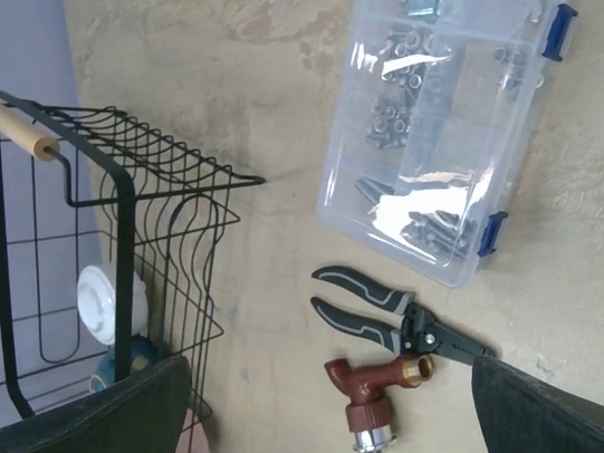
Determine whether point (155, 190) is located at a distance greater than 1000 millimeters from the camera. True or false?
False.
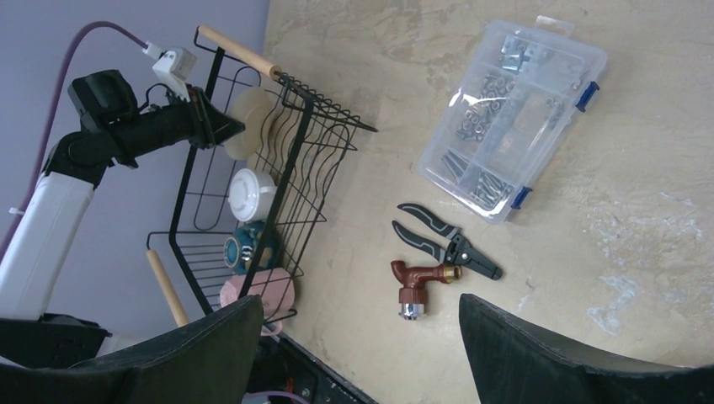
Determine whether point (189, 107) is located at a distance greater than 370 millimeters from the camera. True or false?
True.
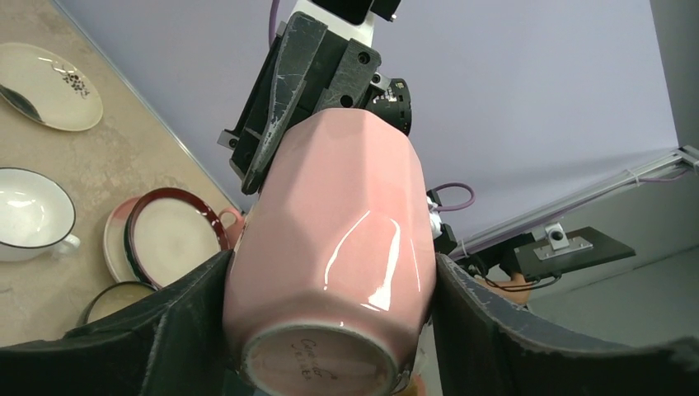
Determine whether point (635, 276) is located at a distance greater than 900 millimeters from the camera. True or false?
True.
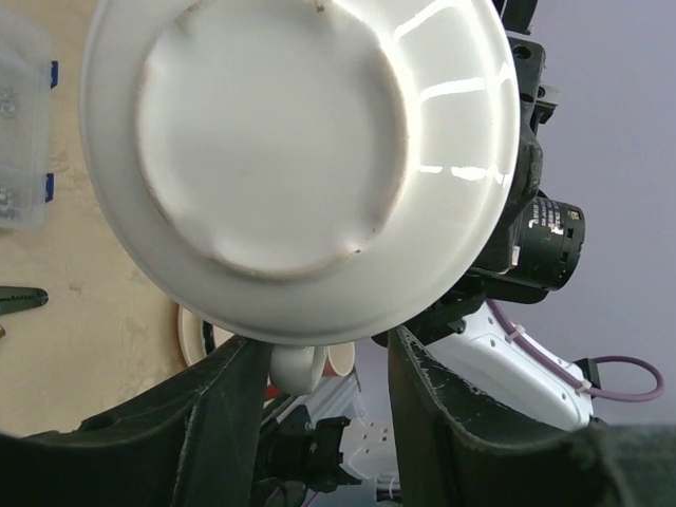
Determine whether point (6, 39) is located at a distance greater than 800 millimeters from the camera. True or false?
False.
